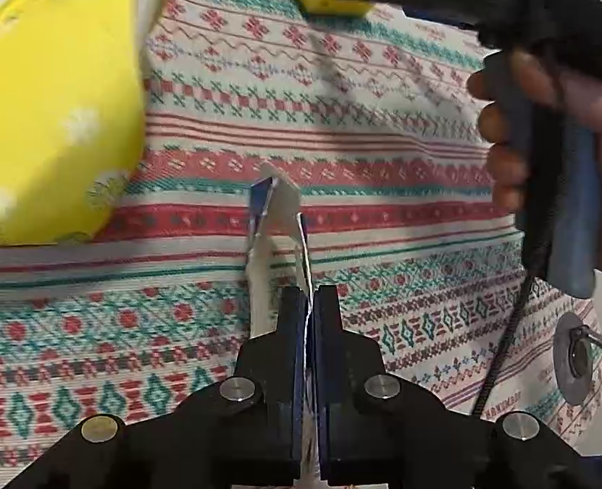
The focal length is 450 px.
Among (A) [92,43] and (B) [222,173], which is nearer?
(A) [92,43]

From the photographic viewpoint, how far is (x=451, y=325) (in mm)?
277

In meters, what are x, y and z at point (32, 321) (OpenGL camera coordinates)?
(-0.103, -0.033, -0.148)

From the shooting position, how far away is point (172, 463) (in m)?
0.07

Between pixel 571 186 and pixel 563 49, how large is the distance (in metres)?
0.06

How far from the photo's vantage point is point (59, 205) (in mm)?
123

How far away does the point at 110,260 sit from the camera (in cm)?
17.2

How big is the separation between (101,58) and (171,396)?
130mm

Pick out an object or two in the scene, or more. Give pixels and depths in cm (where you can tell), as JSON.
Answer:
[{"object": "patterned cloth", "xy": [107, 348], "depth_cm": 16.2}, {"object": "yellow tissue pack", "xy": [41, 109], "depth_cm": 11.4}, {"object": "torn wrapper scrap", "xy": [271, 232]}]

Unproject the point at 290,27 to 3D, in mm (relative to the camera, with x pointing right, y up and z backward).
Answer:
(-8, 145, -275)

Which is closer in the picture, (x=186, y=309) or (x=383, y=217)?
(x=186, y=309)

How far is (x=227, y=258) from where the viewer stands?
0.20 metres

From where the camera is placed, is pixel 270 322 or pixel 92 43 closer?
pixel 92 43

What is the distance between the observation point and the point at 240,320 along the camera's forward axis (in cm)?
19.7

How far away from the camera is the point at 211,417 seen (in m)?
0.08

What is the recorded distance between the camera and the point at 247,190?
0.718 feet

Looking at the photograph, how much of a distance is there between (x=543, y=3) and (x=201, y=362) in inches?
7.99

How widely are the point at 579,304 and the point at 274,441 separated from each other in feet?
1.43
